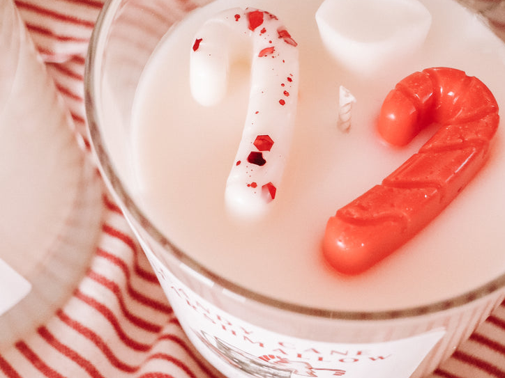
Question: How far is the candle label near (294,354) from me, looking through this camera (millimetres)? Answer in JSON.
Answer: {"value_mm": 205}

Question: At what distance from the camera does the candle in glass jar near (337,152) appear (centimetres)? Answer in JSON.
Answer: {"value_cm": 22}

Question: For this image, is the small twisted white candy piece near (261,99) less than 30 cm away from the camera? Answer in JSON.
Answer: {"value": true}

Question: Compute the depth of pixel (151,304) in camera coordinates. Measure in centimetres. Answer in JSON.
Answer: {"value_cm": 27}

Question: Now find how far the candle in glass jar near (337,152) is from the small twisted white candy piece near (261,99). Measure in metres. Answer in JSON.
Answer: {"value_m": 0.02}

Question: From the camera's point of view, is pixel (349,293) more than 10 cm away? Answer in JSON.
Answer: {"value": true}

